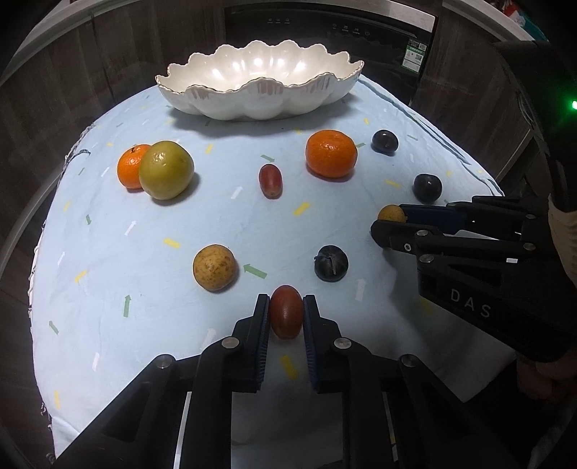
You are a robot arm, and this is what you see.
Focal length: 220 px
the spot at (405,119) distance from the small red oval fruit located at (286,311) ... 12 inches
range to the pale blue cloth located at (144,289) ... 5 inches
depth of the small red oval fruit located at (286,311) ... 4 inches
proximity winner the spot at (239,196) vs the spot at (405,119) ... The spot at (239,196)
the spot at (322,367) distance from lens ... 3 inches
farther item, the spot at (340,429) vs the spot at (303,70) ... The spot at (303,70)
camera-to-spot at (289,273) distance ... 5 inches
real distance the pale blue cloth located at (144,289) to the spot at (289,273) ... 4 inches
